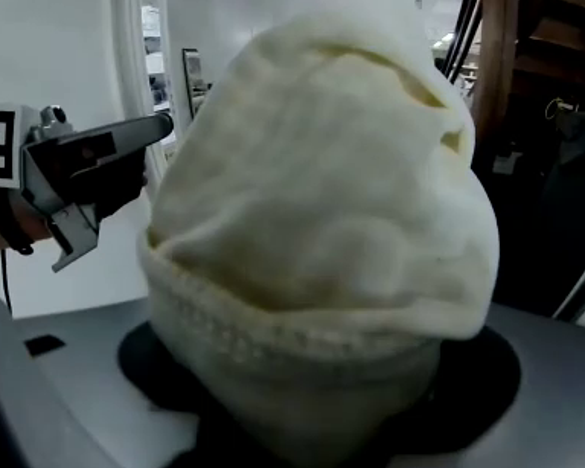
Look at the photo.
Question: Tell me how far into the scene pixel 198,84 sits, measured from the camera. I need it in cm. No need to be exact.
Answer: 63 cm.

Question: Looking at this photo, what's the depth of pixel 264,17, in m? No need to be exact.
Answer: 0.82 m.

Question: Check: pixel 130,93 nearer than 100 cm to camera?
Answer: Yes.

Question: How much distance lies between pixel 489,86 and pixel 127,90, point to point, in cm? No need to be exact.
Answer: 149 cm.

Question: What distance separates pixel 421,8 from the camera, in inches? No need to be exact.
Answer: 102 in.

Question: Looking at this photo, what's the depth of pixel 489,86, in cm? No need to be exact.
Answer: 70 cm.

